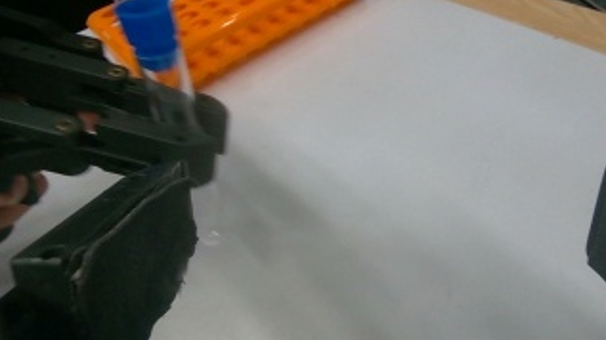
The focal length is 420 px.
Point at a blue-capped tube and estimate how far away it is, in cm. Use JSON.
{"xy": [144, 10], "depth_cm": 12.1}
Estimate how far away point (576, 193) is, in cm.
24.8
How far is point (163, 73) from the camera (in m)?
0.13
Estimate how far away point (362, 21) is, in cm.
40.8
